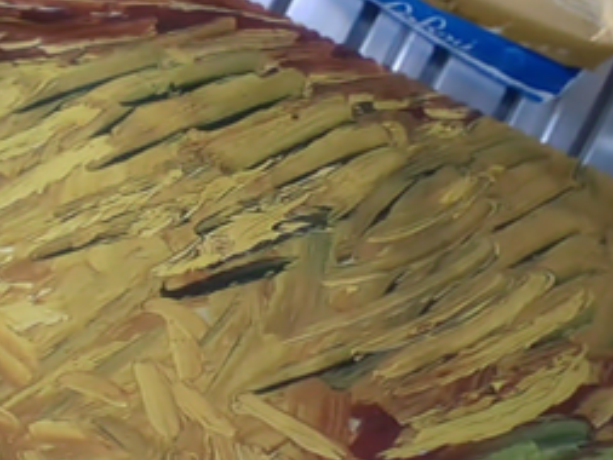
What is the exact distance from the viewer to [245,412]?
51.4cm

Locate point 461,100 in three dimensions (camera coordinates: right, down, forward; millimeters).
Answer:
(74, -62, 533)

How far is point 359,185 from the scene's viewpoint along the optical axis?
0.52 m

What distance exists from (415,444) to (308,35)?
0.659 feet

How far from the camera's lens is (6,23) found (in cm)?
51.0

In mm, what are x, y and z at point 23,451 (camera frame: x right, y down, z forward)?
(-133, 104, 504)

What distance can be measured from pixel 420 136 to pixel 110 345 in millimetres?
178

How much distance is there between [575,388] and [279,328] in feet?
0.47

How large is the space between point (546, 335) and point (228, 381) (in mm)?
152

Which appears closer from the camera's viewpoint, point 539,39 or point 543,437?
point 539,39

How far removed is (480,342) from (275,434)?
0.351ft

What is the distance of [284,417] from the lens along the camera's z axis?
51.6 cm

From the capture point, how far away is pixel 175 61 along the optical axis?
51.8 cm

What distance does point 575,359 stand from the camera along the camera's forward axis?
530mm

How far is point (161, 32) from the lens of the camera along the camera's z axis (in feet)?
1.69

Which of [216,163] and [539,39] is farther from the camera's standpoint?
[216,163]

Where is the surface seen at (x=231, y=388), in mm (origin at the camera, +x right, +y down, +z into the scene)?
(-35, 75, 514)

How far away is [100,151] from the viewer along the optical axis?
51.3 cm

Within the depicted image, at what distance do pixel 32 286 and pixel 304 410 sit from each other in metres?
0.14

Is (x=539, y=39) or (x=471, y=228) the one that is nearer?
(x=539, y=39)

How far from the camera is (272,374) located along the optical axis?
516 mm
